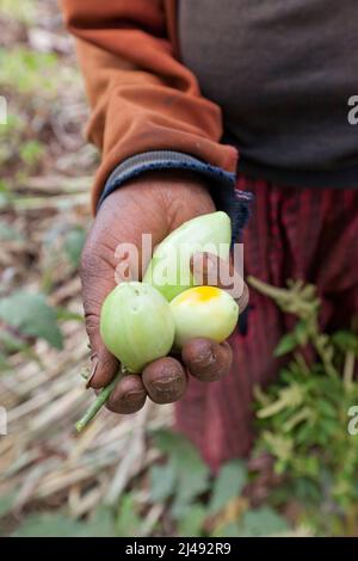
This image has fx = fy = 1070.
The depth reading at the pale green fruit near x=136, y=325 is 72.9 centimeters.
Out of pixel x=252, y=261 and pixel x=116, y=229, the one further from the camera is pixel x=252, y=261.
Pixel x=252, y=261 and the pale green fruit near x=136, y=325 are 36.1 centimeters apart.
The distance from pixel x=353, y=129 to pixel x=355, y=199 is 9.7 centimeters.
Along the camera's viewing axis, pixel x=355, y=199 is 100.5 centimeters out.
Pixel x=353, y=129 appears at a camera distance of 92.7 centimeters.
